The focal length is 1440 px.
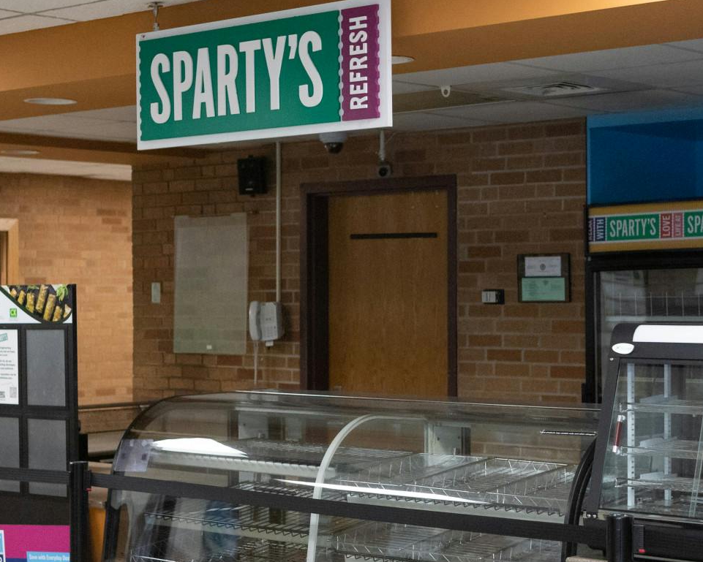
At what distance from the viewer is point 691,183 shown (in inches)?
287

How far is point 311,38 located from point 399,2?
0.92ft

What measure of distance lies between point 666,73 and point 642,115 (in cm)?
110

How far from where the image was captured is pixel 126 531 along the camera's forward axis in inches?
178

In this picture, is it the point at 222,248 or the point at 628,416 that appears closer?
the point at 628,416

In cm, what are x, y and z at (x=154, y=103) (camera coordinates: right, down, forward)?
(-63, -57, 462)

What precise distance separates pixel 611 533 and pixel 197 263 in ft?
17.3

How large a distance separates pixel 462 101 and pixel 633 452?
117 inches

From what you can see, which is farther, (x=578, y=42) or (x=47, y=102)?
(x=47, y=102)

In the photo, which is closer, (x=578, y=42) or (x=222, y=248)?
(x=578, y=42)

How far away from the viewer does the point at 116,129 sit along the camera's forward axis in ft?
24.6

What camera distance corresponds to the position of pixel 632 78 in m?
5.81

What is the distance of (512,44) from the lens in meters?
4.34

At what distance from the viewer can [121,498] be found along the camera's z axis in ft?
14.8

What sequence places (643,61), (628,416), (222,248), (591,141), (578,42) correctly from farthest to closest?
(222,248) → (591,141) → (643,61) → (578,42) → (628,416)

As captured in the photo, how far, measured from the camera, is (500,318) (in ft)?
23.4

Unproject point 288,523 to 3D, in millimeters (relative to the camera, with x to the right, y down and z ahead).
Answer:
(-189, 730, 4302)

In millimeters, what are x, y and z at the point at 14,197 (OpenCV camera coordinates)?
(-2374, -587, 10039)

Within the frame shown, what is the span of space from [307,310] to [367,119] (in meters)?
3.74

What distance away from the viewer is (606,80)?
5.85 metres

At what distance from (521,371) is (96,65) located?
2942mm

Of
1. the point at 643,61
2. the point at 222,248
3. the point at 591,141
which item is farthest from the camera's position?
the point at 222,248

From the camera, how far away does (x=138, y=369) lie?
8.61 metres
